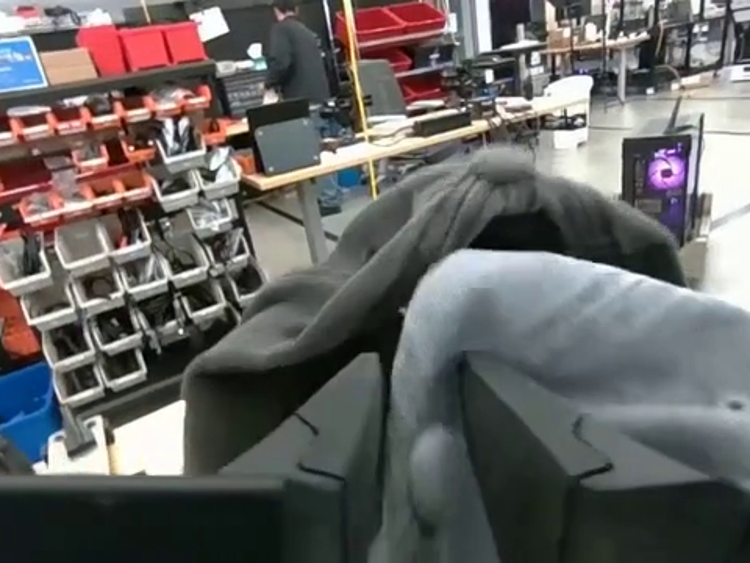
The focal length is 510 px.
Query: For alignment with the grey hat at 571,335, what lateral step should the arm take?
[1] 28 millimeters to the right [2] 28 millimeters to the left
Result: [1] 28 millimeters to the right
